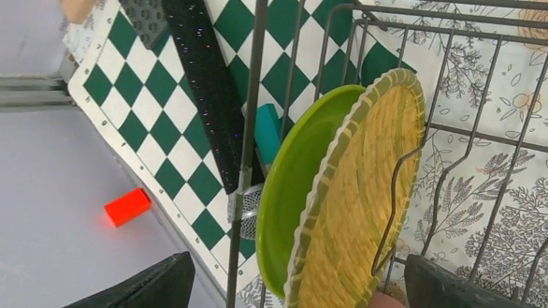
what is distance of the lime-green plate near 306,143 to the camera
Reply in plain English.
The depth of the lime-green plate near 306,143 is 22.4 cm.
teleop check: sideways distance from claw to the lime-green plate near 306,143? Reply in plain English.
I need to move sideways to line up with the lime-green plate near 306,143, and the move is 0.5 cm right.
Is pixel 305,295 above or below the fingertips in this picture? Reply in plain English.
Pixel 305,295 appears below the fingertips in the picture.
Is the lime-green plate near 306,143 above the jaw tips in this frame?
Yes.
